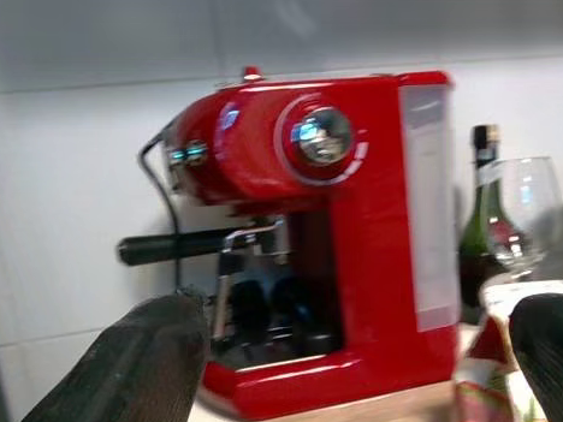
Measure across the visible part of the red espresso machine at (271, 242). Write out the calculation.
Real span ~ 30.9 cm
Opposite edges: (119, 248), (452, 235)
Span in pixels = sqrt((452 - 119)**2 + (248 - 235)**2) = 333 px
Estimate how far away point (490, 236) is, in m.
0.554
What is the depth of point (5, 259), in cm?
55.3
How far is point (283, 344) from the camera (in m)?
0.478
